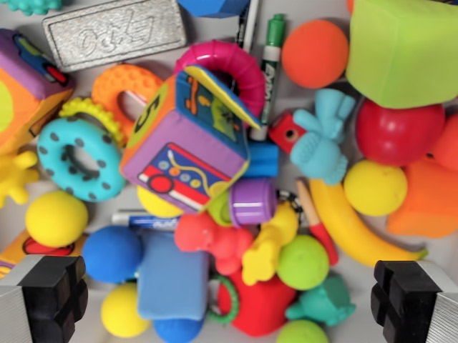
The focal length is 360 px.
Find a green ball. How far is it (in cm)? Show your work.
Location: (303, 262)
Opposite edges: (283, 281), (323, 247)
Size in pixels = sqrt((323 - 283)^2 + (281 - 247)^2) = 52 px
Real size: about 5.9 cm
Depth = focal length * real size / size in pixels = 360 * 5.9 / 52 = 40.8 cm
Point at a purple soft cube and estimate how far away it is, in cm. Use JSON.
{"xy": [188, 136], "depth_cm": 27.6}
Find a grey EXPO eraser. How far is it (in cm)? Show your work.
Location: (115, 30)
Opposite edges: (49, 45), (181, 17)
Size in pixels = sqrt((181 - 49)^2 + (45 - 17)^2) = 135 px
Real size: about 12.7 cm
Depth = focal length * real size / size in pixels = 360 * 12.7 / 135 = 33.9 cm
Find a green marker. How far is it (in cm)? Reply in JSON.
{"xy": [272, 61], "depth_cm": 35.8}
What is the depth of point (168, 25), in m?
0.340
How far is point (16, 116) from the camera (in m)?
0.319
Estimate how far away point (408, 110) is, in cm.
32.8
